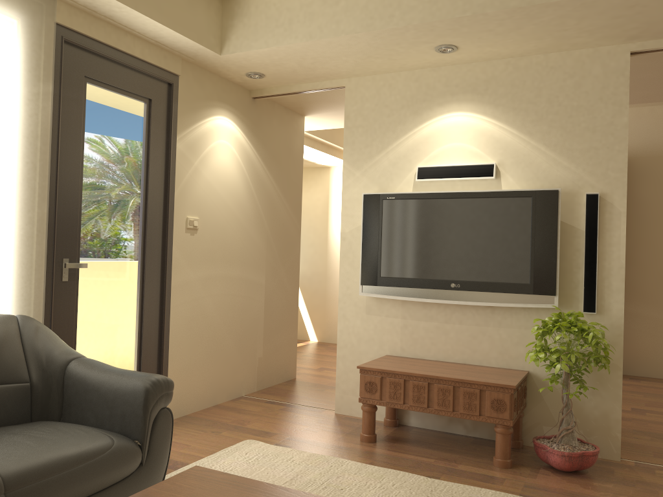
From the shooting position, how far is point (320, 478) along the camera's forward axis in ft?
10.2

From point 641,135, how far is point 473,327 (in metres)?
3.92

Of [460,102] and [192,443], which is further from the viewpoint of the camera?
[460,102]

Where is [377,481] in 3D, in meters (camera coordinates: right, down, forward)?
(0.25, 1.25, 3.09)

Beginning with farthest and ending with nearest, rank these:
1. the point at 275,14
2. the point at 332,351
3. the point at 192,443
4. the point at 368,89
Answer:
the point at 332,351 > the point at 368,89 > the point at 275,14 > the point at 192,443

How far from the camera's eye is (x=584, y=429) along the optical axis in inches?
143

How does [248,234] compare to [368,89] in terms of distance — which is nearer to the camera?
[368,89]

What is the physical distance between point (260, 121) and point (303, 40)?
4.55 feet

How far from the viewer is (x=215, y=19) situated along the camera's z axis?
13.1 feet

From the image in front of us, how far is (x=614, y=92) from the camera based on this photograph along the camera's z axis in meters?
3.62

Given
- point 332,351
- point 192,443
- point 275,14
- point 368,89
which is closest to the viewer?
point 192,443

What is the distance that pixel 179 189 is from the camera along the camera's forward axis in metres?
4.14

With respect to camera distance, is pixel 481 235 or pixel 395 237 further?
pixel 395 237

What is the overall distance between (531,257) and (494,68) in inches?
52.8

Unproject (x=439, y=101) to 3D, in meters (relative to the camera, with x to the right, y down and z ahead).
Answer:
(0.78, -1.05, 4.13)

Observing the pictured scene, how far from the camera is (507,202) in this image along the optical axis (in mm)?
3781

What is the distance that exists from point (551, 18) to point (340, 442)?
113 inches

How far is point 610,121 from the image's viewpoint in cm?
362

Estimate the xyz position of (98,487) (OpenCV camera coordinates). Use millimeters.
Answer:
(-907, 930, 2231)

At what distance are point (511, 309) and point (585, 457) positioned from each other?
1.01 m

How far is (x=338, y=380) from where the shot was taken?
443 cm

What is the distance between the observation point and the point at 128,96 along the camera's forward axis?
375 centimetres

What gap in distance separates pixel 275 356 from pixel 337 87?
248 centimetres
